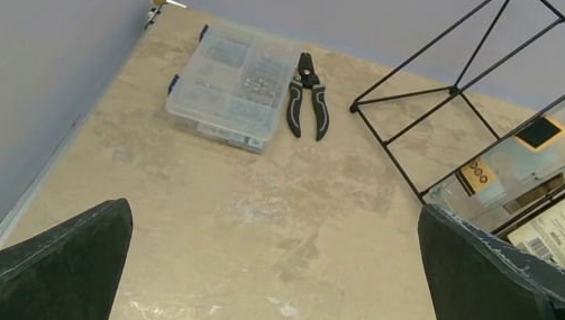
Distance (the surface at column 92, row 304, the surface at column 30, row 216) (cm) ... 43.9
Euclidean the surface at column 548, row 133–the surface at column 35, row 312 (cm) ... 54.2
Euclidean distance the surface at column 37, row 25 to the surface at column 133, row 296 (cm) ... 29.1
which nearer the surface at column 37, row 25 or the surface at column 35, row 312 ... surface at column 35, row 312
